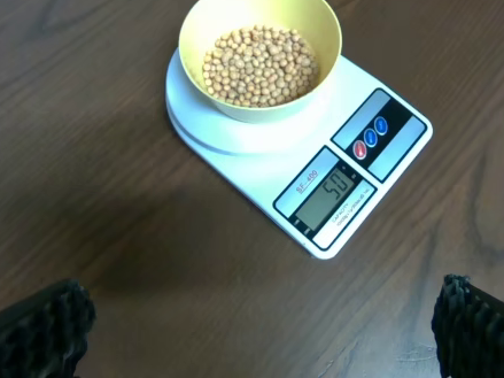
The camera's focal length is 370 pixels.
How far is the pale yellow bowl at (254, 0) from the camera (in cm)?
27.6
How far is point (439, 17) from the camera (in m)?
0.37
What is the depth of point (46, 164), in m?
0.34
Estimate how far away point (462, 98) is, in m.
0.34
